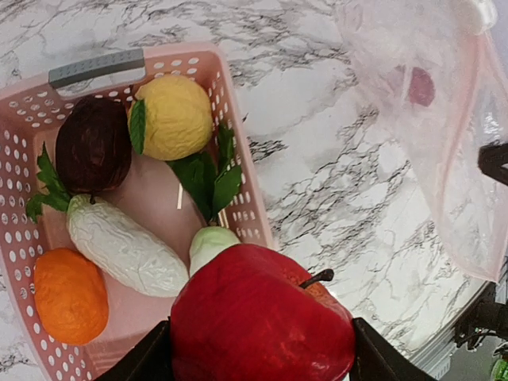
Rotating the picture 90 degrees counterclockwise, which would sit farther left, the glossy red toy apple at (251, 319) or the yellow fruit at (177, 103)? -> The yellow fruit.
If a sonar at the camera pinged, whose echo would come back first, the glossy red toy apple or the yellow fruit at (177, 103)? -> The glossy red toy apple.
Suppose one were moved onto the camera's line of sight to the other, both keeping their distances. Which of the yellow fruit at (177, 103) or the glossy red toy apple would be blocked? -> The yellow fruit.
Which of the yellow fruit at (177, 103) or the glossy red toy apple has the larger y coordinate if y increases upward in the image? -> The yellow fruit.
